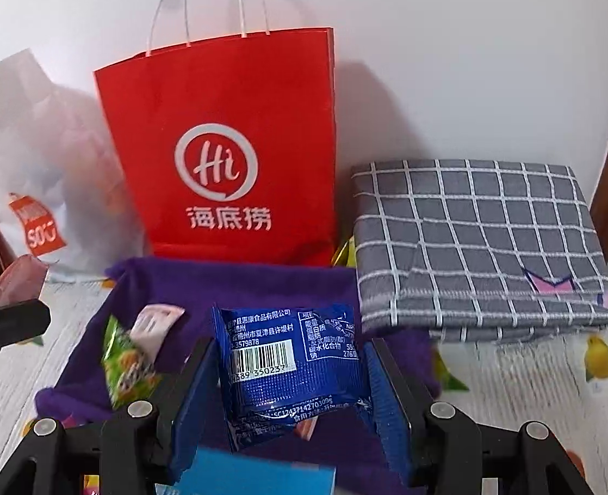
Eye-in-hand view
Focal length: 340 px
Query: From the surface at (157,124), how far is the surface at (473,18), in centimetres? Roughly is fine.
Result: 38
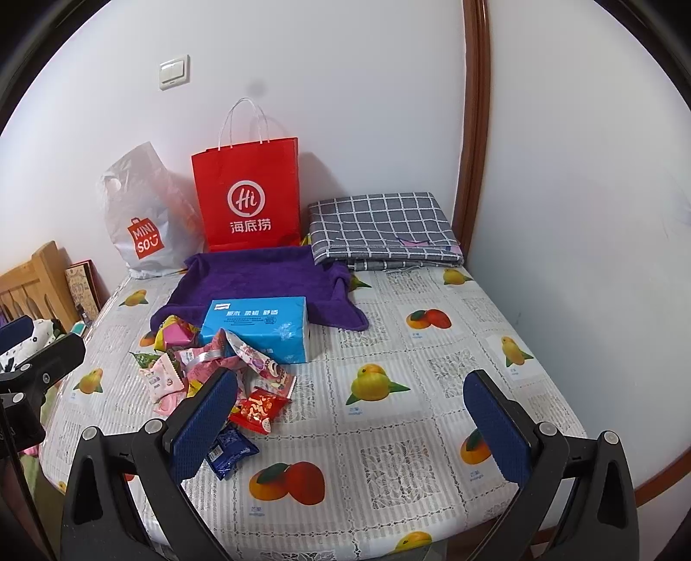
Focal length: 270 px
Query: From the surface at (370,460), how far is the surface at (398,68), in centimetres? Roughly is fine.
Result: 80
